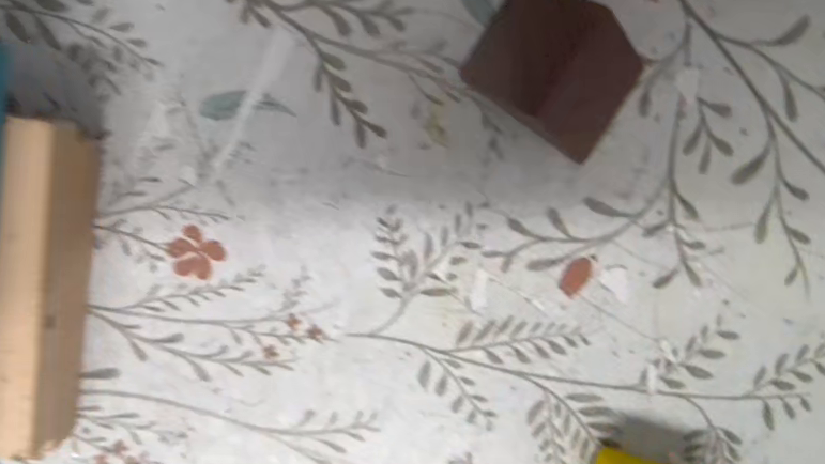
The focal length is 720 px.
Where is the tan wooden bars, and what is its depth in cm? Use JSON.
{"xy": [36, 296], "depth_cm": 16.5}
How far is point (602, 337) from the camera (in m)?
0.196
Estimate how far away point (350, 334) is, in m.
0.195
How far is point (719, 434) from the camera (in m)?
0.198
